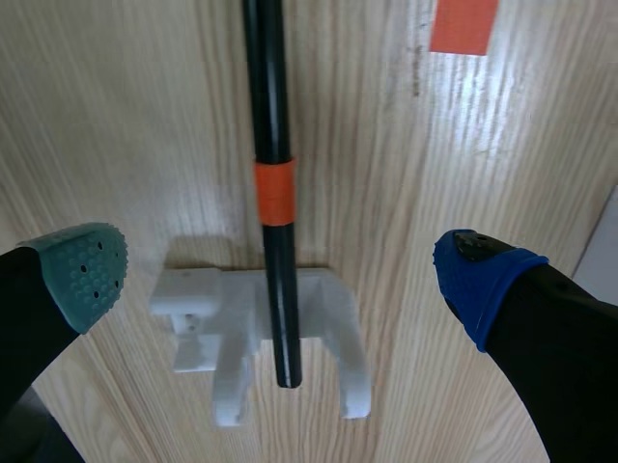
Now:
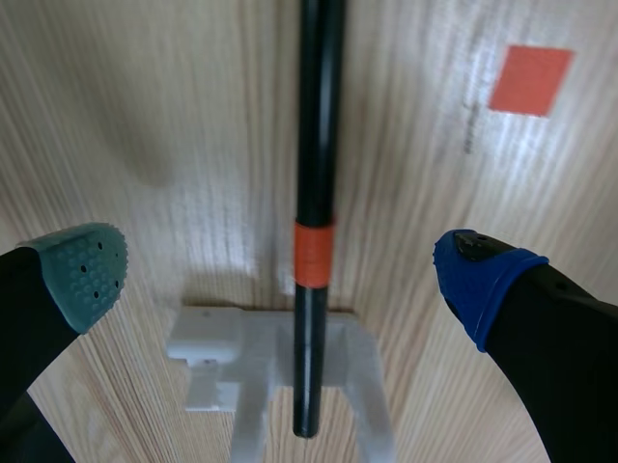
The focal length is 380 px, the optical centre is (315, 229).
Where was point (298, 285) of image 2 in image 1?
[264, 225]
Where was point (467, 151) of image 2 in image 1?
[416, 94]
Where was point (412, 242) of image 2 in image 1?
[376, 190]
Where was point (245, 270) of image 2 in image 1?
[221, 230]
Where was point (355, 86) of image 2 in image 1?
[304, 36]
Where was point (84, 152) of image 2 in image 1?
[58, 118]
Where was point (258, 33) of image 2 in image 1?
out of view
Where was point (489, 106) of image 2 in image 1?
[430, 48]
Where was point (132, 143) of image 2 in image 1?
[102, 105]
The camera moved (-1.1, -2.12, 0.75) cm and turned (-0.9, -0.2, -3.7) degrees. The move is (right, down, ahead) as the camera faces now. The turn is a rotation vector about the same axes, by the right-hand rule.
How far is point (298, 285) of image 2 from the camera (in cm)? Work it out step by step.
Match in image 1: (264, 225)
Lens distortion: small
With the camera's turn undone = (264, 225) rotated by (0.9, 0.2, 3.7) degrees = (266, 216)
Parallax in y = 216 - 285 = -69 px
Pixels from centre = 216 - 229 = -13 px
Depth = (focal length * move down - pixels from centre * move ahead) / parallax = (380 * (-2.12) - (-13) * 0.75) / (-69) = (-805.6 - (-9.75)) / (-69) = -795.85 / (-69) = 11.5 cm
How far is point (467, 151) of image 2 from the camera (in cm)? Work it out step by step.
Match in image 1: (416, 94)
Lens distortion: small
With the camera's turn undone = (416, 94) rotated by (0.9, 0.2, 3.7) degrees = (427, 94)
Parallax in y = 94 - 151 = -57 px
Pixels from centre = 94 - 229 = -135 px
Depth = (focal length * move down - pixels from centre * move ahead) / parallax = (380 * (-2.12) - (-135) * 0.75) / (-57) = (-805.6 - (-101.25)) / (-57) = -704.35 / (-57) = 12.4 cm
